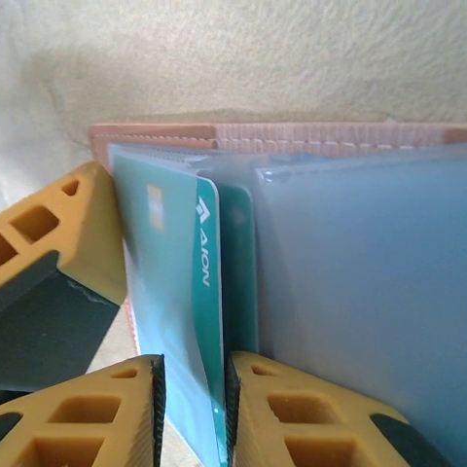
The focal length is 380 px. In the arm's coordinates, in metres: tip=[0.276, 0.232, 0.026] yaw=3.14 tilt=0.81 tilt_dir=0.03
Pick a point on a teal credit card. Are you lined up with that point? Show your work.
Teal credit card: pixel (176, 272)
Where the gripper would land if it went straight down: (202, 364)
Offset right in the picture ≈ -0.013 m
Offset up in the picture ≈ 0.019 m
Picture right, in the arm's axes = (cos(yaw), sin(yaw)) = (cos(3.14), sin(3.14)) = (-1.000, 0.002)
Picture up, in the arm's axes = (-sin(yaw), cos(yaw)) = (-0.002, -1.000)
Move = offset right × picture right + offset up × picture up = -0.013 × (-1.000, 0.002) + 0.019 × (-0.002, -1.000) = (0.013, -0.019) m
Goal = tip + move = (0.276, 0.232) + (0.013, -0.019) = (0.289, 0.213) m
Length of the move = √(0.013² + (-0.019)²) = 0.023 m
Lined up (within 0.02 m)? 0.023 ≥ 0.02, so no
